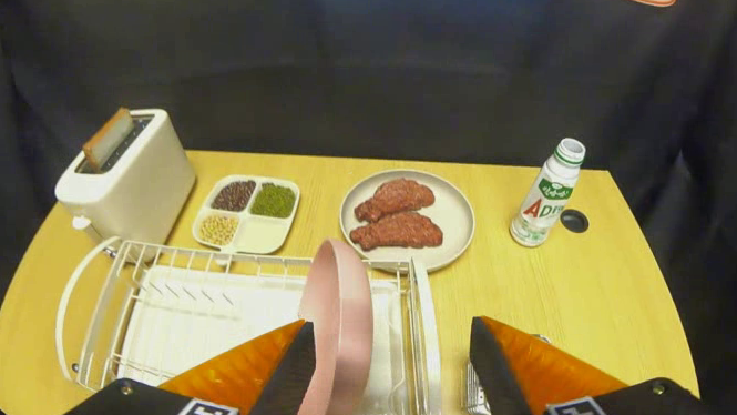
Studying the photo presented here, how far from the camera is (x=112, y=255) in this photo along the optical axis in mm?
424

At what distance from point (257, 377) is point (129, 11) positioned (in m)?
0.73

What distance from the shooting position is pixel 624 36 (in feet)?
1.44

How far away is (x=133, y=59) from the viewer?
551 mm

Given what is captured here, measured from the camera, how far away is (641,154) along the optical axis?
642mm

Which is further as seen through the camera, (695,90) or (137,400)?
(695,90)

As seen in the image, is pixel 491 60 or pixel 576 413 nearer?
pixel 576 413

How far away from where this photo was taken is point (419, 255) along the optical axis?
1.653ft

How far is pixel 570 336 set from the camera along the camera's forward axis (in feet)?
1.30

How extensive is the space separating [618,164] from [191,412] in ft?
2.84

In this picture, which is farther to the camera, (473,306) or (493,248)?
(493,248)

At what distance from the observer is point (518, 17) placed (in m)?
0.46

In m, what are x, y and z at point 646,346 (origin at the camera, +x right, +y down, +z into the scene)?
(0.373, 0.233, 0.355)

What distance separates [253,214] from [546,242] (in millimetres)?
469

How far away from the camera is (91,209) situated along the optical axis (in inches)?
15.09

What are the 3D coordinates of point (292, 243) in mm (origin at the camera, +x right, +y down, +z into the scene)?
(-114, 62, 532)

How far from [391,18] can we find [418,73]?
0.12 m
